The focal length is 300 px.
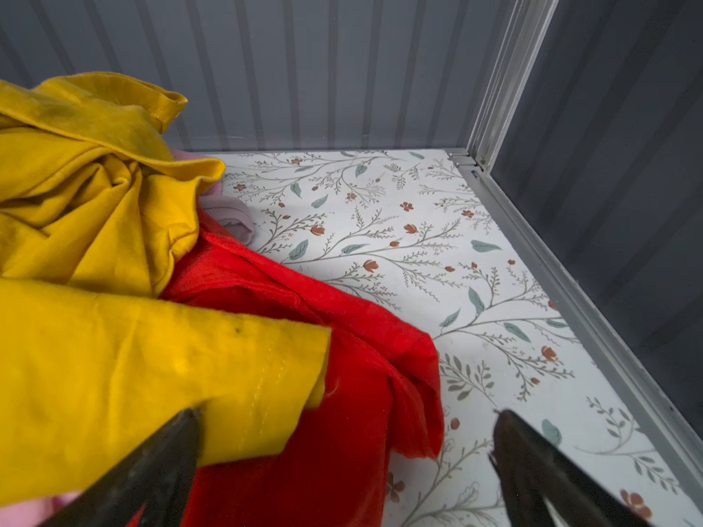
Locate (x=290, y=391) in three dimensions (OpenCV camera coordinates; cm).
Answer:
(-2.5, 4.9, 12.3)

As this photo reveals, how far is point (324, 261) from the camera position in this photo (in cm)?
30.2

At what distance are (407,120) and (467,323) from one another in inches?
13.41

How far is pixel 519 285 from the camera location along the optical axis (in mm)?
292

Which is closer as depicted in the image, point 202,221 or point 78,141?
point 78,141

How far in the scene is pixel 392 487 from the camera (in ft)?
0.593

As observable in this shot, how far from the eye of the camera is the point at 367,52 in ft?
1.319

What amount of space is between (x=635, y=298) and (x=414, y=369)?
0.269 m

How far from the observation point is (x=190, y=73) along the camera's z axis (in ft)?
1.278

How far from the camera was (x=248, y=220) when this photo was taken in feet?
0.971

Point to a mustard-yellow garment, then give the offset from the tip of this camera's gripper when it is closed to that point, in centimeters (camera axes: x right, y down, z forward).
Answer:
(77,319), offset (-9.8, -2.9, 1.2)

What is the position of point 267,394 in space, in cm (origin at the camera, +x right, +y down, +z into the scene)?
(-3.4, 4.9, 12.0)

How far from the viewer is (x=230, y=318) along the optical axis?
12.6cm

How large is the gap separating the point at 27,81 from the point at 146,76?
14.4 cm

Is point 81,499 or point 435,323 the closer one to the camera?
point 81,499

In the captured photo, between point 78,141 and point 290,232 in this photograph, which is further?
point 290,232

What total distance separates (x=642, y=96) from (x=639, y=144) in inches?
1.61

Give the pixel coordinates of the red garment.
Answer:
(306, 434)

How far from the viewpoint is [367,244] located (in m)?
0.320
